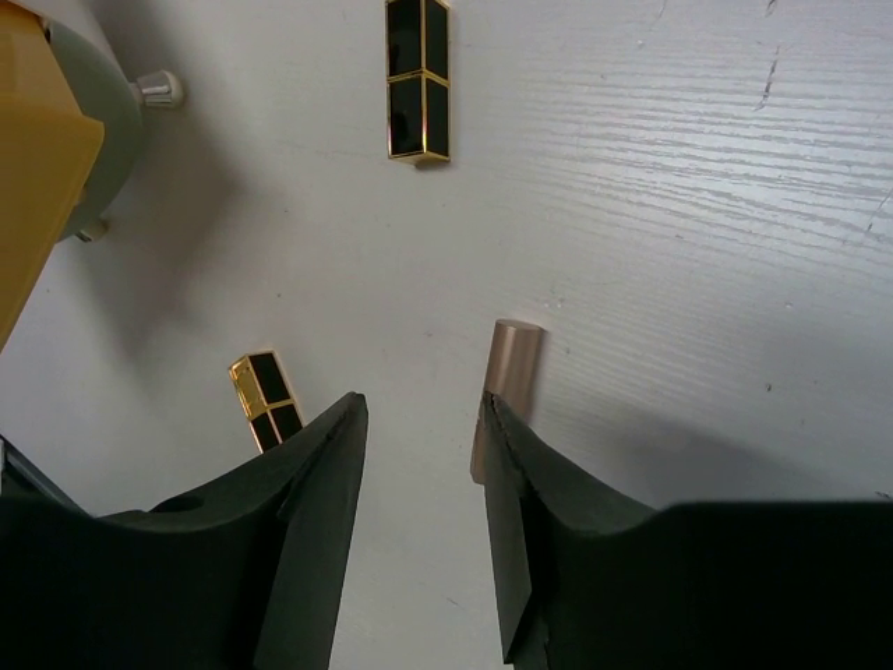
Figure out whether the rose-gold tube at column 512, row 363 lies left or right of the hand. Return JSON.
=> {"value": "right"}
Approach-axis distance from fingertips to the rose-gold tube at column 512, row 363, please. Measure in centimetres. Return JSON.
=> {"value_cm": 7.0}
